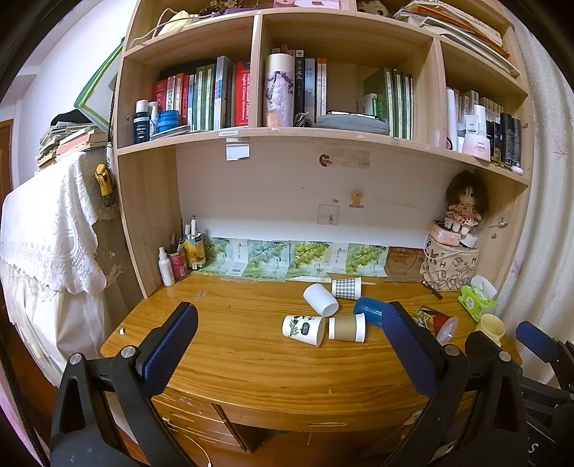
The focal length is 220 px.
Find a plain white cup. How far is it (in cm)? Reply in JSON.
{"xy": [320, 299], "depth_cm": 55.5}
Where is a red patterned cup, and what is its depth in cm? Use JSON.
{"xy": [436, 322], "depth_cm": 42.0}
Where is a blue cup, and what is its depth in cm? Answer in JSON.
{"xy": [370, 311], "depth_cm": 50.8}
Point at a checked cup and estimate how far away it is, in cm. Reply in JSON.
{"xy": [346, 287], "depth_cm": 60.0}
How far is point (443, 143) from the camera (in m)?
0.339
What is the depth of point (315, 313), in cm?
57.2
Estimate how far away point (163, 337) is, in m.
0.076
